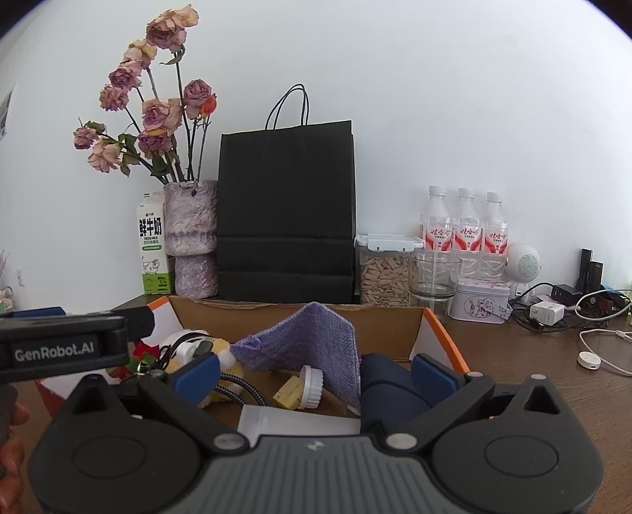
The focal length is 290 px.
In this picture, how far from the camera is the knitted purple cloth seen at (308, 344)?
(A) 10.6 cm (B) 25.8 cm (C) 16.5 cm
(B)
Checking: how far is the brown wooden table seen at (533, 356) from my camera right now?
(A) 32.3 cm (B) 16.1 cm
(A)
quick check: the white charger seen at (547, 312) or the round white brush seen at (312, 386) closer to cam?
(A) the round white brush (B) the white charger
(A)
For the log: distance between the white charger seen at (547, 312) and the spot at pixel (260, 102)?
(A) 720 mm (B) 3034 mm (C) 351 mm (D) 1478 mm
(A)
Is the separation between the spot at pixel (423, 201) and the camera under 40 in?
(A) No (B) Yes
(B)
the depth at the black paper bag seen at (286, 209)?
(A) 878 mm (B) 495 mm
(B)
